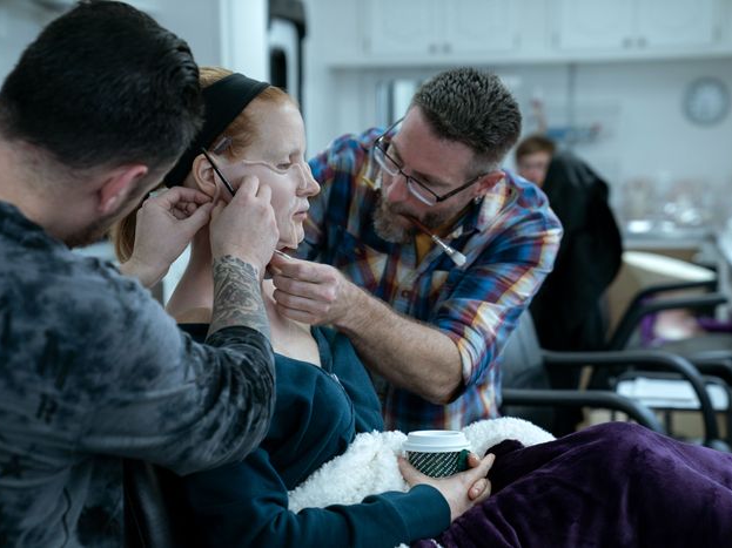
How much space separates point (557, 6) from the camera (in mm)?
6181

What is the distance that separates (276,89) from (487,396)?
909mm

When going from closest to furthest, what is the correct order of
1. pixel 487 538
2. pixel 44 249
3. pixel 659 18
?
1. pixel 44 249
2. pixel 487 538
3. pixel 659 18

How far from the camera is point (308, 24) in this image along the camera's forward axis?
20.0 ft

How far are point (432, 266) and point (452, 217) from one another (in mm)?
114

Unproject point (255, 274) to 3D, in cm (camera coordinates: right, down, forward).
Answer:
(-14, 0, 121)

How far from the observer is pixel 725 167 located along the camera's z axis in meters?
6.39

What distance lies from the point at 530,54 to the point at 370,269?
4.56m

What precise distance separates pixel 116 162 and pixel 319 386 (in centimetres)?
52

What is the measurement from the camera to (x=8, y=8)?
11.9ft

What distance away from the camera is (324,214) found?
6.95 ft

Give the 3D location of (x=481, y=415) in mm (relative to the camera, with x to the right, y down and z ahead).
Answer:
(250, 309, 2079)

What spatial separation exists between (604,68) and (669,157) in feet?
2.44

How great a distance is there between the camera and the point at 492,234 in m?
2.03

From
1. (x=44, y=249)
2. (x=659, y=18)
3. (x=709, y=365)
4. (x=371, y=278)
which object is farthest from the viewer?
(x=659, y=18)

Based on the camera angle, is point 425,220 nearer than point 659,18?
Yes

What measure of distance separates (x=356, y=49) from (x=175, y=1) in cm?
278

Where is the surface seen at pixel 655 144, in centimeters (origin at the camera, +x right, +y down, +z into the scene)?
(195, -87, 646)

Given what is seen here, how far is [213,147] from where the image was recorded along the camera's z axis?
1.47 metres

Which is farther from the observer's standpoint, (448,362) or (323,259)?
(323,259)

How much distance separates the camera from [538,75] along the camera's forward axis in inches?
258

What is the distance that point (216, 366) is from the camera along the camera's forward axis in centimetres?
101

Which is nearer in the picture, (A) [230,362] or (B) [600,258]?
(A) [230,362]
